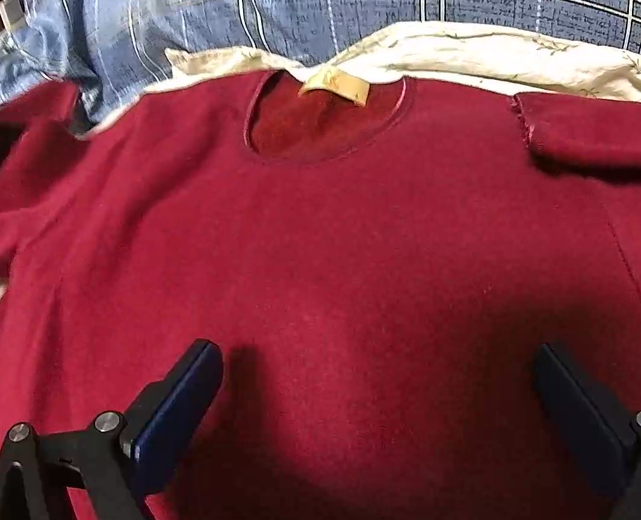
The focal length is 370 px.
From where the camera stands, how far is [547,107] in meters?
0.161

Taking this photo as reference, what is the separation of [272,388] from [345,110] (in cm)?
16.6

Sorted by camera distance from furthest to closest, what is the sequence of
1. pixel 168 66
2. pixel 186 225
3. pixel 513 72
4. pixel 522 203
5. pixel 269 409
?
pixel 168 66 → pixel 513 72 → pixel 186 225 → pixel 522 203 → pixel 269 409

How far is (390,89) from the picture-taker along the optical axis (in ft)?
0.715

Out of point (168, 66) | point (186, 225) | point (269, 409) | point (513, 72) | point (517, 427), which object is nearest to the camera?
point (517, 427)

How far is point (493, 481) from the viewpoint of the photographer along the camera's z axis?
0.085 meters

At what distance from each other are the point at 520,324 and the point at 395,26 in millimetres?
228

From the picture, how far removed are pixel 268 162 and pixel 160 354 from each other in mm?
111

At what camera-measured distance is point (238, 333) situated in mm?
134

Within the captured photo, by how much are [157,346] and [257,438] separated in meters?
0.058

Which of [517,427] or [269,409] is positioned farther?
[269,409]

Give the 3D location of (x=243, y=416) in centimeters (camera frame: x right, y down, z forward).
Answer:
(-2.7, 5.2, 11.5)

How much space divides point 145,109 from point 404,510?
0.293 metres

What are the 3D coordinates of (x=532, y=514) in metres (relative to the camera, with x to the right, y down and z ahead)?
(0.057, 0.075, 0.075)

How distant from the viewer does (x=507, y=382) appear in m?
0.100

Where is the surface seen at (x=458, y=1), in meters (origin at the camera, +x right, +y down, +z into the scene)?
(0.093, -0.185, 0.204)

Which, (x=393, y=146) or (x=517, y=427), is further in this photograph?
(x=393, y=146)

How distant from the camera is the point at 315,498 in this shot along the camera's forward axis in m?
0.094

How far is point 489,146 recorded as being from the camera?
164 mm

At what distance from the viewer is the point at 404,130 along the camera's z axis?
0.186m

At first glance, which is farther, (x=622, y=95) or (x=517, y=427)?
(x=622, y=95)

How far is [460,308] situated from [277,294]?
0.067m

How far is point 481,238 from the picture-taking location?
133 mm
